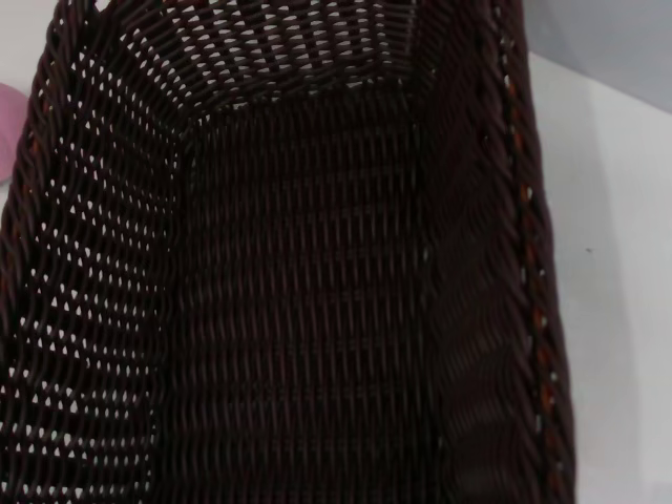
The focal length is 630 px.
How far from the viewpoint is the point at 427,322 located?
0.280 metres

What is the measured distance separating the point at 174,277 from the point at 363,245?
9.6cm

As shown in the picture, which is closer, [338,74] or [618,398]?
[618,398]

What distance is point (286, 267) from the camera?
302 millimetres

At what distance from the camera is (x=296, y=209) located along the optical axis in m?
0.313

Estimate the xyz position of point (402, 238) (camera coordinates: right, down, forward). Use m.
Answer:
(0.028, -0.007, 0.296)

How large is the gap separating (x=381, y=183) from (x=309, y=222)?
4.0 cm

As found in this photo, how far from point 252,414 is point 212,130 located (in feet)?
0.493

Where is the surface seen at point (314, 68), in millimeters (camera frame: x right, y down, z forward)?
(-14, -92, 319)

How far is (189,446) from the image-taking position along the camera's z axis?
0.288m

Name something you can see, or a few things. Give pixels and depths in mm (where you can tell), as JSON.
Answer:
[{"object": "peach", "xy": [5, 130]}, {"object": "basket", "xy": [306, 273], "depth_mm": 299}]

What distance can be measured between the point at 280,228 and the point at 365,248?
1.74 inches

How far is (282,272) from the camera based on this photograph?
301 millimetres

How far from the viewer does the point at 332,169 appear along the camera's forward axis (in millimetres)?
316

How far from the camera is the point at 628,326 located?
0.269 m

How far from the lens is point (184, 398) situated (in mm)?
295
